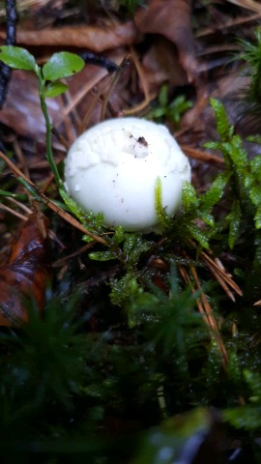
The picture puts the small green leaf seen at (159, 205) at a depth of 20 centimetres.
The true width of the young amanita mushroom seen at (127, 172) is 4 centimetres.
